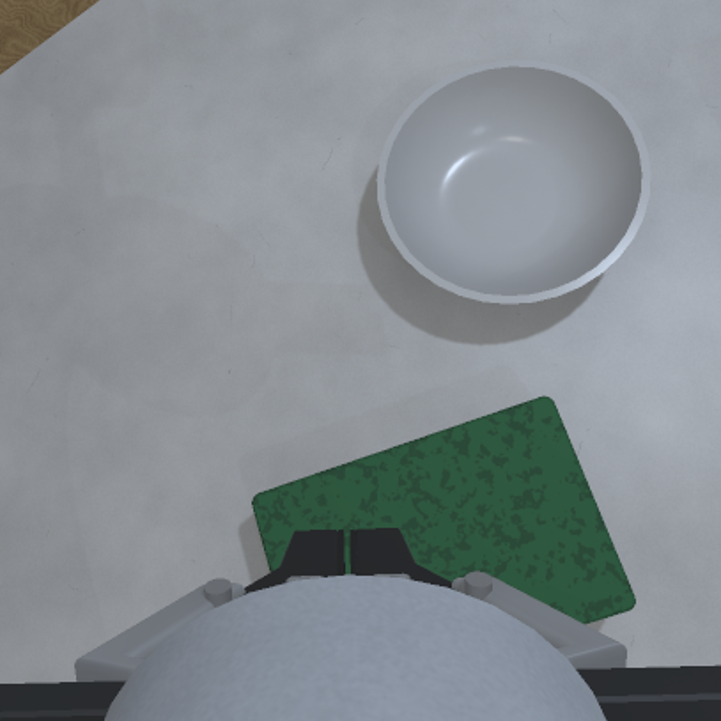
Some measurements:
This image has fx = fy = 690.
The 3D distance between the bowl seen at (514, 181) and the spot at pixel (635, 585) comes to 15.7 cm.
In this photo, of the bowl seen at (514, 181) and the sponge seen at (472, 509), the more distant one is the bowl.
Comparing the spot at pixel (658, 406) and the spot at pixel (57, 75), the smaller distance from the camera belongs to the spot at pixel (658, 406).
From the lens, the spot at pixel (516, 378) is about 26.4 cm away.
